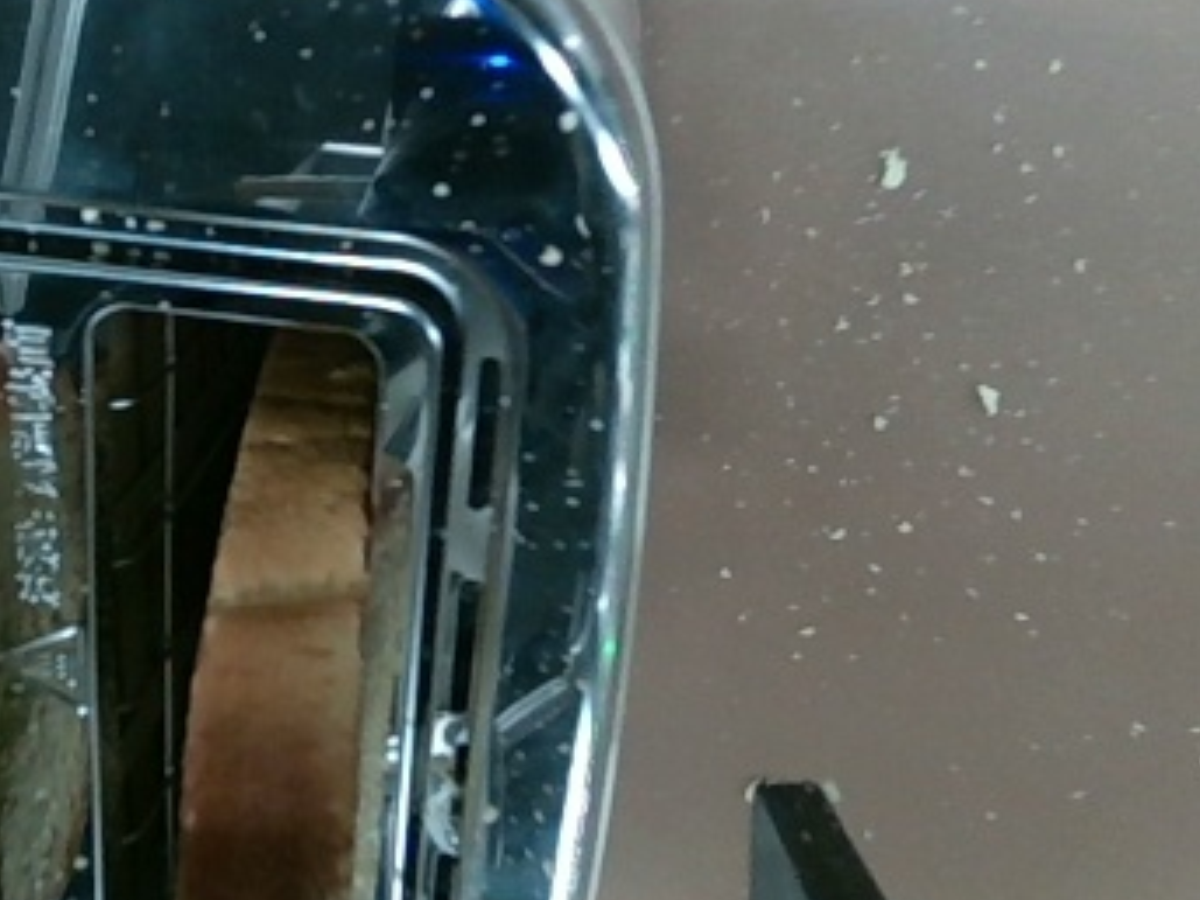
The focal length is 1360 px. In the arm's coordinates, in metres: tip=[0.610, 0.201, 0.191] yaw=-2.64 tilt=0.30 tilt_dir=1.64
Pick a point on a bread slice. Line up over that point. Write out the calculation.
Bread slice: pixel (295, 653)
Where the gripper would land: (356, 812)
Gap right in the image ≈ -0.004 m
Gap up in the image ≈ 0.027 m
Image right, in the arm's axes = (cos(yaw), sin(yaw)) = (cos(-2.64), sin(-2.64)) = (-0.877, -0.481)
Image up, in the arm's axes = (-sin(yaw), cos(yaw)) = (0.481, -0.877)
Move = gap right · image right + gap up · image up = -0.004 · (-0.877, -0.481) + 0.027 · (0.481, -0.877) = (0.016, -0.022) m
New position = tip + move = (0.610, 0.201) + (0.016, -0.022) = (0.626, 0.179) m
Distance to move = √(0.016² + (-0.022)²) = 0.027 m
Lined up before the move (within 0.02 m)? 0.027 ≥ 0.02, so no
